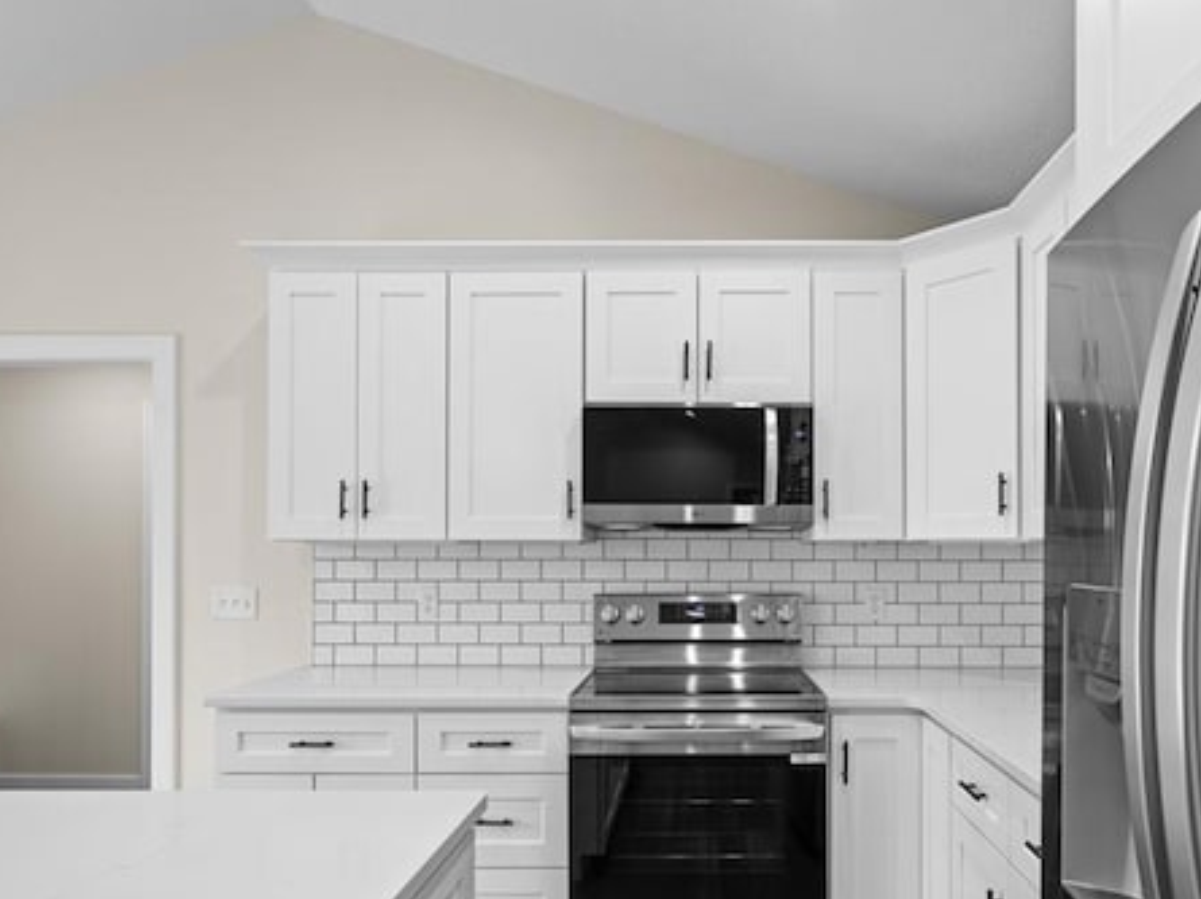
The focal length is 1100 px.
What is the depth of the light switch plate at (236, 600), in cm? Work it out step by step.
Edge pixels: (209, 602), (258, 602)
True size ≈ 17.5 cm
Size in the image = 258 − 209 = 49 px
Distance = focal length × true size ÷ size in the image = 1100 × 17.5 ÷ 49 = 392.9 cm
